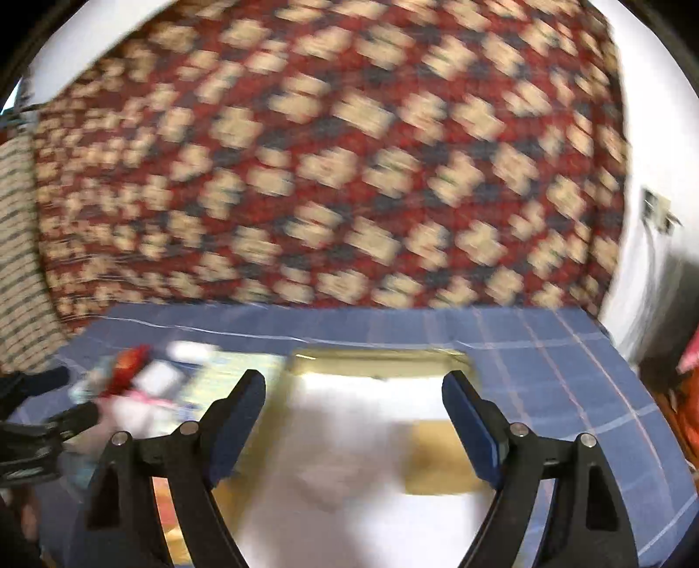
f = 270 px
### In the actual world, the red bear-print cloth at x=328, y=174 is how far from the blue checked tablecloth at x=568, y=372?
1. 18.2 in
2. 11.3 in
1. 18.2 in

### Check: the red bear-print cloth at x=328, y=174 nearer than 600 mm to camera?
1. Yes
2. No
1. Yes

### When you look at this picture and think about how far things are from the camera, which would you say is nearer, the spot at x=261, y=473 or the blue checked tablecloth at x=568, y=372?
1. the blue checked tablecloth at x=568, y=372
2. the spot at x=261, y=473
2. the spot at x=261, y=473

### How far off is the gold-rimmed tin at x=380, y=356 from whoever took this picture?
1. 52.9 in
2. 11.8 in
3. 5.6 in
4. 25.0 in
2. 11.8 in

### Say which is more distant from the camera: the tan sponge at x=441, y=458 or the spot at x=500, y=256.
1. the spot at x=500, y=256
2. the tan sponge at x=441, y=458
1. the spot at x=500, y=256

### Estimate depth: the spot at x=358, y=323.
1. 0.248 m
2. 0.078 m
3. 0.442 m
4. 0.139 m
3. 0.442 m

